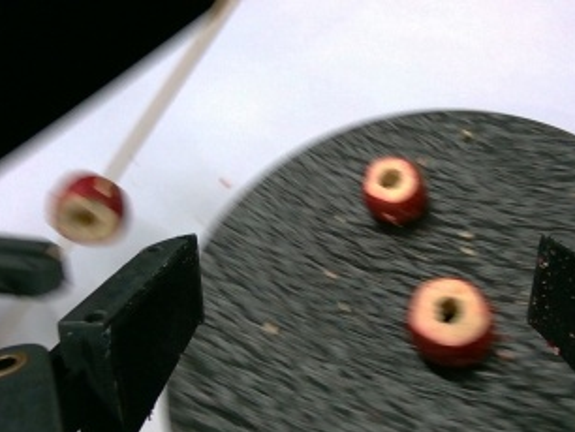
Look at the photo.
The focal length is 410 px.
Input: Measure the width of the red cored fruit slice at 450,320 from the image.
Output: Close to 29 mm.
